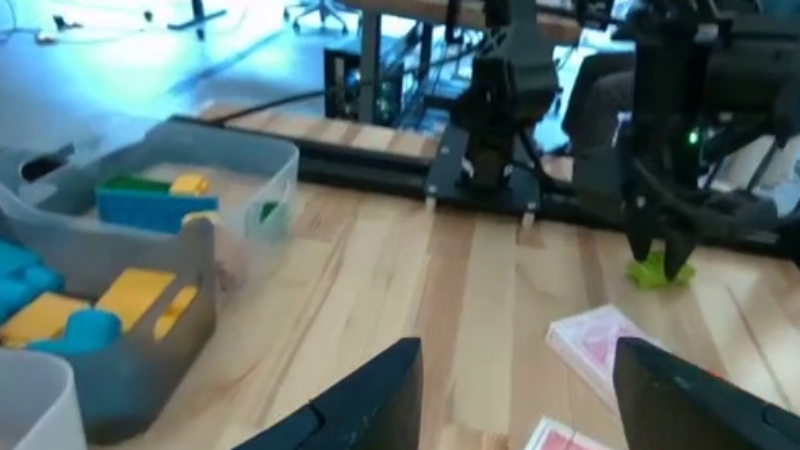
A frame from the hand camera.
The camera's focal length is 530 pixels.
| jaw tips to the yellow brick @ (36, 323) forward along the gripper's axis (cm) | 19.1 |
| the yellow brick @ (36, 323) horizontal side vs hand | left |
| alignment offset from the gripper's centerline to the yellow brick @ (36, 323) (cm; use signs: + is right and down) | -28.1, 8.4 |
